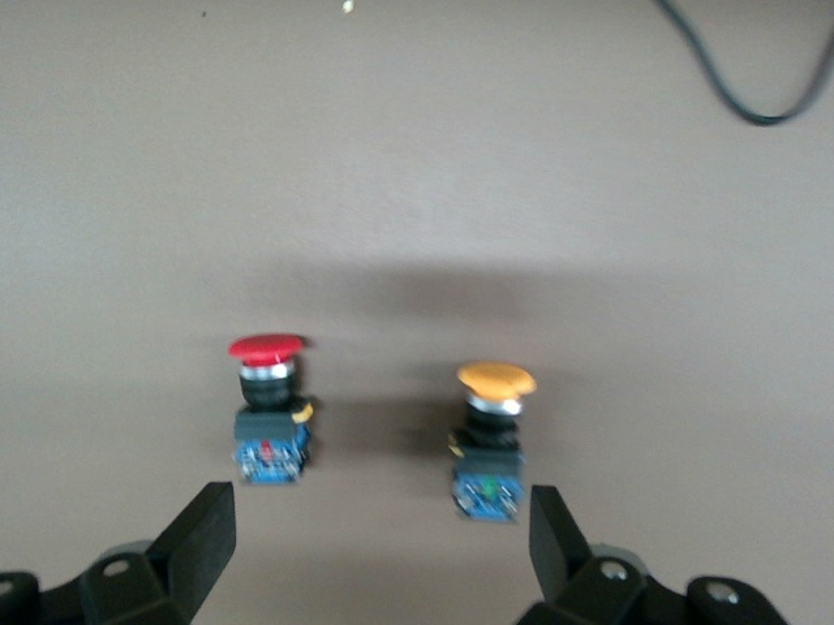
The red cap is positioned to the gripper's left.
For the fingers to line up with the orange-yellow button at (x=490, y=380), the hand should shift 4.9 centimetres to the right.
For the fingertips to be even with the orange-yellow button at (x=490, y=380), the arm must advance 10.3 centimetres.
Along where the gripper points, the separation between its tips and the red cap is 10.3 centimetres.
